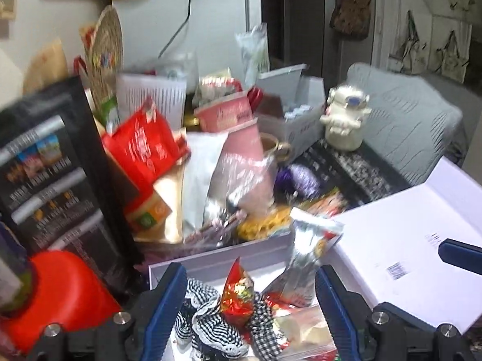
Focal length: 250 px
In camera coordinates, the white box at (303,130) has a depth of 20.8 inches.
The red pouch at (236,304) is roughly 1.2 inches across.
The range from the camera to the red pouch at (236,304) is 9.0 inches.
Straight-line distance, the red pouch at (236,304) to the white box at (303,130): 16.3 inches.
